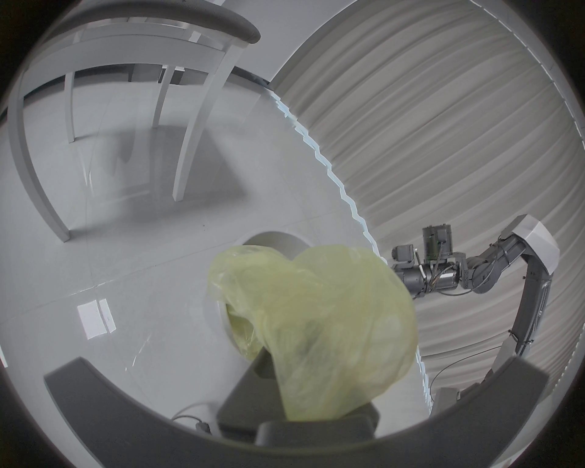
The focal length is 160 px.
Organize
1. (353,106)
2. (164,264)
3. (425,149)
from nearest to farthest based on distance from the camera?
(164,264)
(425,149)
(353,106)

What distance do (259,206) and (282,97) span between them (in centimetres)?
159.6

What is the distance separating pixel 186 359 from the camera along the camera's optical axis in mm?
250

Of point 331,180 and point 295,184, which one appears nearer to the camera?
point 295,184

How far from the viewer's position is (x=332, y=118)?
1189 millimetres

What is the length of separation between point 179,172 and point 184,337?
38.9 cm

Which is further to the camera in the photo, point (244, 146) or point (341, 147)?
point (341, 147)

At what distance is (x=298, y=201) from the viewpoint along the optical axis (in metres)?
0.795

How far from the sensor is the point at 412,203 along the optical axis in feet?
3.258

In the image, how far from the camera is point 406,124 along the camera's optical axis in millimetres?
857

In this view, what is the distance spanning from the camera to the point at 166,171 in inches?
15.66

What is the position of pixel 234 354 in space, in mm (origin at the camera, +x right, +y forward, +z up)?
(-145, 321, -297)

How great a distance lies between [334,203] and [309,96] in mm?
1146

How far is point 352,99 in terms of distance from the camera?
1.027 m

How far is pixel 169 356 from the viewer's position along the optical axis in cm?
22.9

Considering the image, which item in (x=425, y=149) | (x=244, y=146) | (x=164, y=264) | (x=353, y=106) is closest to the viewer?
(x=164, y=264)

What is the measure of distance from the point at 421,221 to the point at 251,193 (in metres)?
1.208

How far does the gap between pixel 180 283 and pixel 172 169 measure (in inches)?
14.33

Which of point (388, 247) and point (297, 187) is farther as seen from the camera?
point (388, 247)

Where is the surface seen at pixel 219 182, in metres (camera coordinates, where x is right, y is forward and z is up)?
(-0.265, 0.523, 0.191)

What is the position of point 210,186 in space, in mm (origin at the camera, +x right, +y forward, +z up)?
(-281, 492, 168)

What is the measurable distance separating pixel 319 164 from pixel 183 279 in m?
1.285

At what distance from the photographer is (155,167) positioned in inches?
14.81
